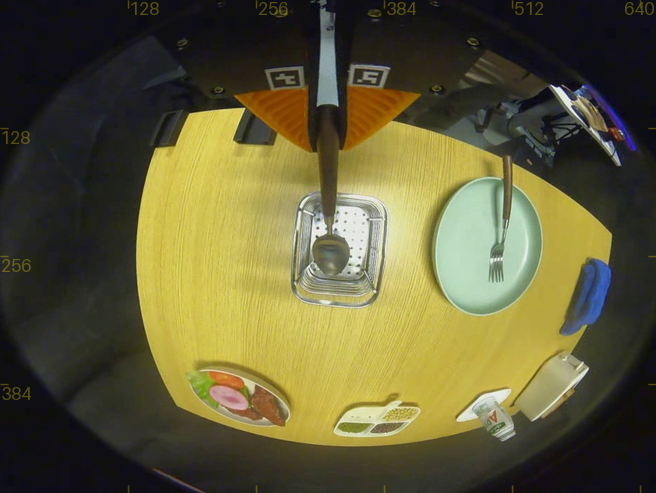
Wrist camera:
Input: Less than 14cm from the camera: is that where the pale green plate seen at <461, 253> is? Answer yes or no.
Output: No
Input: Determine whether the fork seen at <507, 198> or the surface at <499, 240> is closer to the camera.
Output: The fork seen at <507, 198>
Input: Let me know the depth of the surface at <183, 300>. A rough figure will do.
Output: 31cm
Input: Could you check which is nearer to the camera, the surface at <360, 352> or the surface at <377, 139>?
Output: The surface at <377, 139>
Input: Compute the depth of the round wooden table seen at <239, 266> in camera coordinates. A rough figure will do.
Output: 30cm
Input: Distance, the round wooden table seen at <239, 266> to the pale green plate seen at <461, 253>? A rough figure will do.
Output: 31cm
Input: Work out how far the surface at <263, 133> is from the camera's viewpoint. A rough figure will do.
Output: 25cm
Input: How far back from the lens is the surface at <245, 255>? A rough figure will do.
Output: 29cm
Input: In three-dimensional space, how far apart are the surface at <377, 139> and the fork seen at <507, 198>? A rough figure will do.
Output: 20cm
